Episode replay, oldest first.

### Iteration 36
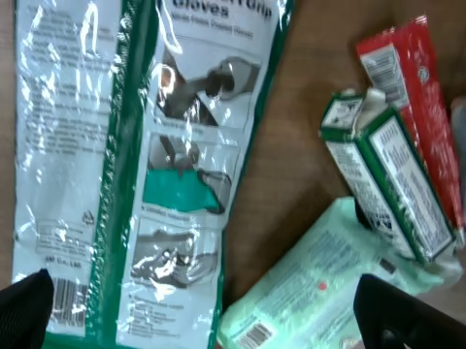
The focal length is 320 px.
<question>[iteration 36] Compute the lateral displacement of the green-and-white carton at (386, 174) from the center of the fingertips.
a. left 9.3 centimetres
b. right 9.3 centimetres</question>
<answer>b</answer>

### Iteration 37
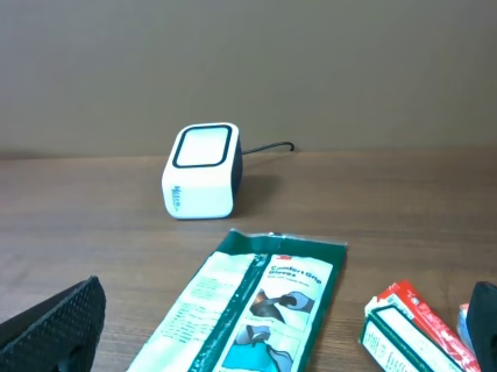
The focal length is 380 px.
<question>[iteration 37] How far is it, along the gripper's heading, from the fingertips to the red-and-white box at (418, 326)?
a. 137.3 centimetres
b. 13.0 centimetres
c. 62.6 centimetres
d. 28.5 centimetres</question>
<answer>b</answer>
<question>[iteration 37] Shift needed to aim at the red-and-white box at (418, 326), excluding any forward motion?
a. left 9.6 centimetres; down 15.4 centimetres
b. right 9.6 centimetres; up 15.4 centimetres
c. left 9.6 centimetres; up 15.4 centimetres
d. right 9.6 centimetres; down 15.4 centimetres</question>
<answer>d</answer>
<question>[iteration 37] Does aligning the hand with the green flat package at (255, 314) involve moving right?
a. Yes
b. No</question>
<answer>b</answer>
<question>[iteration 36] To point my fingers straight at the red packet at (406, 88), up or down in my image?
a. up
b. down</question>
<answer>a</answer>
